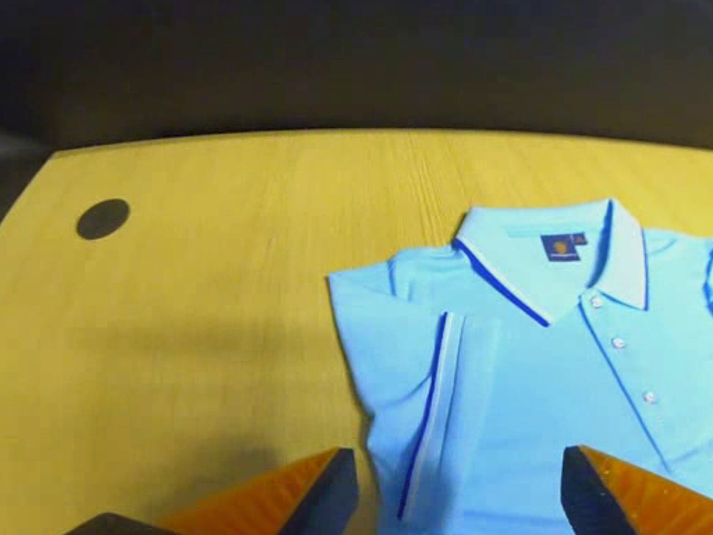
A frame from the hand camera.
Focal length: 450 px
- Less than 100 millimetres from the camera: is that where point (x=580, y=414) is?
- No.
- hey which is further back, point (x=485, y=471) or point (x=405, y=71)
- Point (x=405, y=71) sits farther back.
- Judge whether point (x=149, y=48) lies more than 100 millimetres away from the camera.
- Yes.
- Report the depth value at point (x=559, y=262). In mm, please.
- About 317 millimetres.
